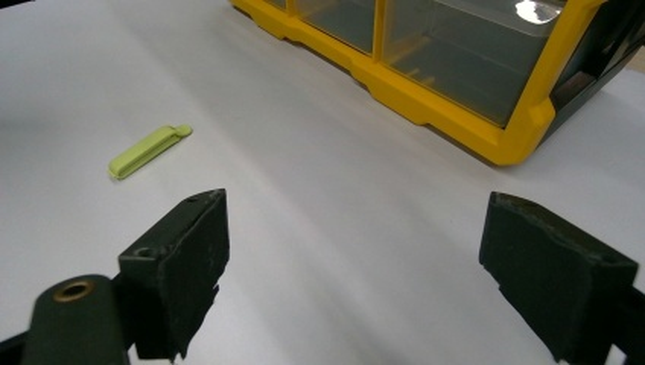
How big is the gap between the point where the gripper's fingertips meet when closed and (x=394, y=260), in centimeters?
9.0

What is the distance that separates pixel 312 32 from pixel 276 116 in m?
0.101

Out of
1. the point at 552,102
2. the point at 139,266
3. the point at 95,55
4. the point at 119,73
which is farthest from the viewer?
the point at 95,55

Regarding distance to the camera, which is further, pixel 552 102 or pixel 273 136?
pixel 273 136

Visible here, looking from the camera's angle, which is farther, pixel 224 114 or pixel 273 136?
pixel 224 114

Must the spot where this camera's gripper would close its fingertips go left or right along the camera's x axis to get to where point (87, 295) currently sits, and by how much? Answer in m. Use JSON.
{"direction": "left", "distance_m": 0.051}

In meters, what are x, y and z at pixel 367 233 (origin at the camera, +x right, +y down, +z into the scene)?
(0.028, 0.030, 0.201)

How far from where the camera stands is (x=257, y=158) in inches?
9.70

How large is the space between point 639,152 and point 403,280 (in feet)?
0.637

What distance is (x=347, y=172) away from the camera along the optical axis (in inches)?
9.14

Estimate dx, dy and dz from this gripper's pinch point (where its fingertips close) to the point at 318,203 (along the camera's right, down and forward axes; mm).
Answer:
(-11, 5, 105)

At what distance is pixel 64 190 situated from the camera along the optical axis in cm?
23.9

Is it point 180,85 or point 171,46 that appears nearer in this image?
point 180,85

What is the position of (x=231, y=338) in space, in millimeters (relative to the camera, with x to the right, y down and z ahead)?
(-46, 79, 168)

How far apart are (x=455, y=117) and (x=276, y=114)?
0.140 m

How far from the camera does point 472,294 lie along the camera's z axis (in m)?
0.174

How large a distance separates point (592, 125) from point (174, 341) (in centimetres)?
30.3

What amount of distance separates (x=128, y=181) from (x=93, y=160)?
0.045 meters

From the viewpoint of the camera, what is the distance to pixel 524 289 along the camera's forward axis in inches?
3.17

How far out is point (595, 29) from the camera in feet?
0.594

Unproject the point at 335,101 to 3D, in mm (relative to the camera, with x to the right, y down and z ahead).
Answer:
(12, -71, 284)

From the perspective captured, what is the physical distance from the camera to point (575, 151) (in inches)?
9.08

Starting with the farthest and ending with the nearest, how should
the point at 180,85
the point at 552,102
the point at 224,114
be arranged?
the point at 180,85, the point at 224,114, the point at 552,102

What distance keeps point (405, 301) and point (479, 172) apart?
0.107m

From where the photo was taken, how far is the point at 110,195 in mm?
233

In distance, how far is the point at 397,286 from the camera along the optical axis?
0.179m

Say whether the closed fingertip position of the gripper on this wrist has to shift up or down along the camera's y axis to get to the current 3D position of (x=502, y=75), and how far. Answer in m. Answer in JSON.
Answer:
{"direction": "up", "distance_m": 0.072}
